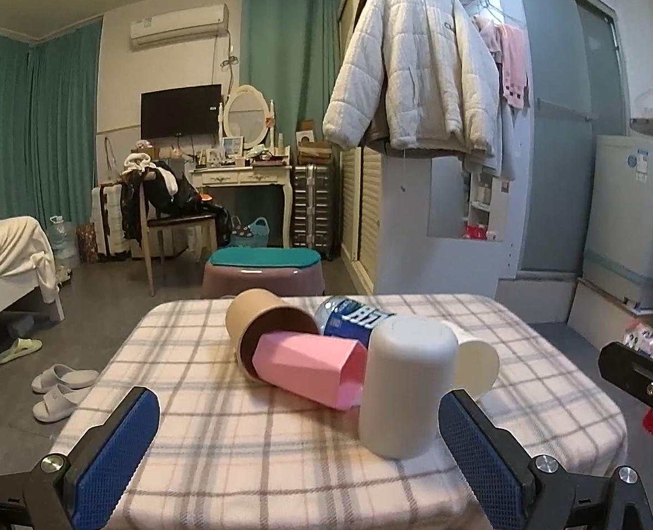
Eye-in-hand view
From the lens, the pink cup @ (310, 367) is about 0.3 m away.
The image puts the blue can @ (352, 316) at a depth of 0.4 m.
The hanging white jacket @ (414, 75) lies at roughly 1.0 m from the camera.
In the comparison between the spot at pixel (199, 152) and the plain white cup @ (402, 386), the closer to the camera is the plain white cup @ (402, 386).
